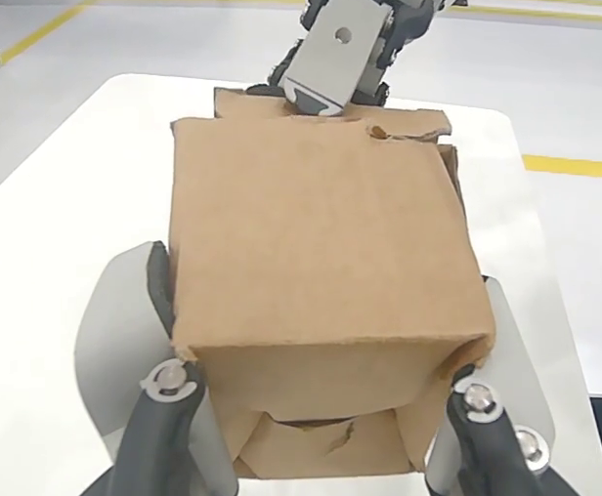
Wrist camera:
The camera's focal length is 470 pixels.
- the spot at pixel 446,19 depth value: 2.67 meters
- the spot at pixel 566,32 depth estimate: 2.47 meters
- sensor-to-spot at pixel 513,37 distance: 2.45 meters
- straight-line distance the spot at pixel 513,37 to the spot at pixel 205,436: 2.86 meters
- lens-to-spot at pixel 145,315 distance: 0.11 meters
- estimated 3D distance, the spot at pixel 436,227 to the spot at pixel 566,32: 2.96 meters
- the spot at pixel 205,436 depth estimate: 0.09 meters
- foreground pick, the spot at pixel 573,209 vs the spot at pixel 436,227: the spot at pixel 436,227
